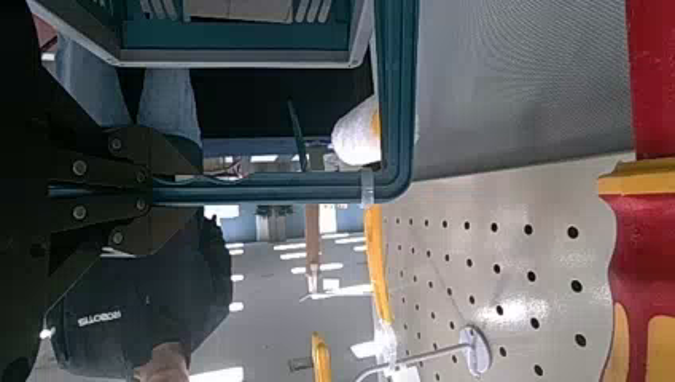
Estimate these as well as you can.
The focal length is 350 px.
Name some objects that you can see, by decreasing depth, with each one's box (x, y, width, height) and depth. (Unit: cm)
1. white perforated panel: [385, 156, 242, 226], 21.9 cm
2. red and yellow post: [599, 0, 76, 382], 8.0 cm

